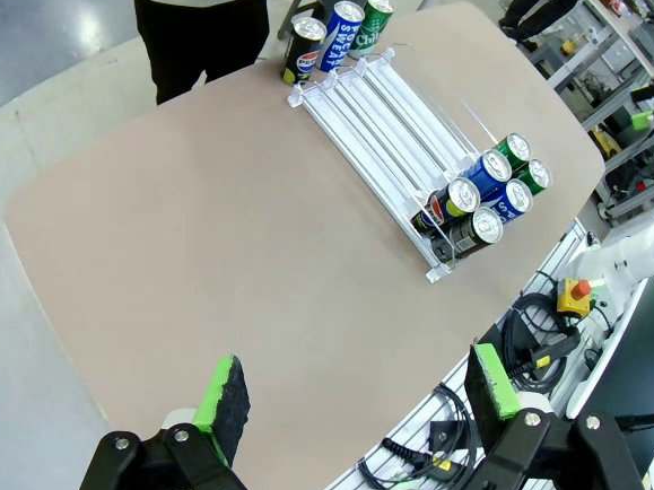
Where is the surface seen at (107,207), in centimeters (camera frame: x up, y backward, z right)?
(5.3, -51.0, -30.4)

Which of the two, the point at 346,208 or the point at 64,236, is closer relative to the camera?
the point at 64,236

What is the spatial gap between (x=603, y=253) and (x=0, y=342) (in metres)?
1.848

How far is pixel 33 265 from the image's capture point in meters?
0.454

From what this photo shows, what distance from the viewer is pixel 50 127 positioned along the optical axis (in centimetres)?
136.5

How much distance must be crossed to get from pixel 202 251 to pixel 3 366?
1139 millimetres

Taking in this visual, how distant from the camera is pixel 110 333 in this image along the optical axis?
464mm

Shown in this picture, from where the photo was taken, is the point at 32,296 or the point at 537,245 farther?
the point at 32,296

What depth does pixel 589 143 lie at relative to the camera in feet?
2.965

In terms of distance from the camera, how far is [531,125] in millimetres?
834

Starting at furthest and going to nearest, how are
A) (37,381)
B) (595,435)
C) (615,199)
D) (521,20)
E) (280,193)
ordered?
1. (521,20)
2. (615,199)
3. (37,381)
4. (280,193)
5. (595,435)

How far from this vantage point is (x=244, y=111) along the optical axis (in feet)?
2.029

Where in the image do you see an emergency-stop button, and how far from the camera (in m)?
[575,295], 0.808 m

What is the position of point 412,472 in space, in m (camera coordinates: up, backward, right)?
(-0.409, -0.646, 0.155)

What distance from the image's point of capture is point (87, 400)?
3.639 feet

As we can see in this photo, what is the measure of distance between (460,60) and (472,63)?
35 mm

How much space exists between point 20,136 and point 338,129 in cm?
146.6

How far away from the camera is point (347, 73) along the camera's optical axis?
2.258 feet
